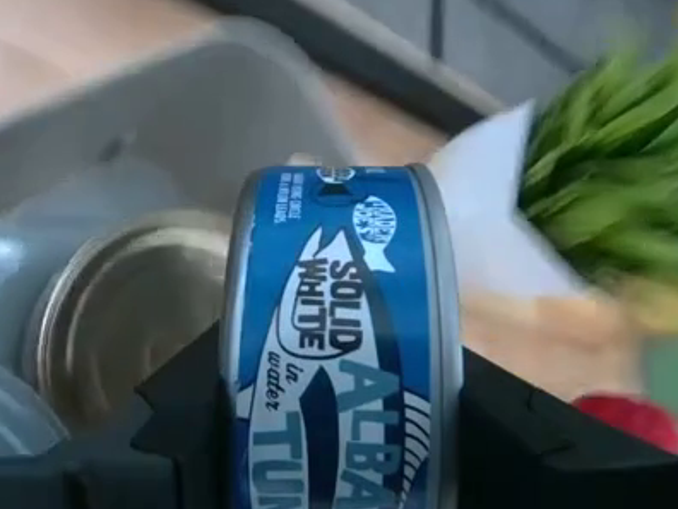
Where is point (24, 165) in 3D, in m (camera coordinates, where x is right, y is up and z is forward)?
(-0.102, 0.029, 0.169)

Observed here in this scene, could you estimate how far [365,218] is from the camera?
0.287 ft

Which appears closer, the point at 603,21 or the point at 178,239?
the point at 178,239

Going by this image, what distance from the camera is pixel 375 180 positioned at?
0.312 ft

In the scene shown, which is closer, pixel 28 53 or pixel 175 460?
pixel 175 460

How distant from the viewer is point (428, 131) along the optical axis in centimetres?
32.4

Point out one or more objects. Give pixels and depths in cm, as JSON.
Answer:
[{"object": "gold-lidded can", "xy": [122, 319], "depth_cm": 16.0}, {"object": "blue albacore tuna can", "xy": [344, 360], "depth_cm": 7.7}, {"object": "small green plant", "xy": [646, 156], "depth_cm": 21.6}]

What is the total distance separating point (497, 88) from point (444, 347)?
2278mm

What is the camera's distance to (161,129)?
0.20 meters

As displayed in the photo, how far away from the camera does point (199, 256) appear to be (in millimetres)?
169

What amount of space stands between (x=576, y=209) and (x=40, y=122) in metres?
0.20

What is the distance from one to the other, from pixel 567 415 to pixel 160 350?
0.13 m

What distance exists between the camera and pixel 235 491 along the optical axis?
7.8cm

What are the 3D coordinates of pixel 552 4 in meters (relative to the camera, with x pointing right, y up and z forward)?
(0.961, 1.142, 2.634)

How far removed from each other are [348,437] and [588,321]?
392 millimetres

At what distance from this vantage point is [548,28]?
256.7 centimetres

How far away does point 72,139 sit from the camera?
0.18m
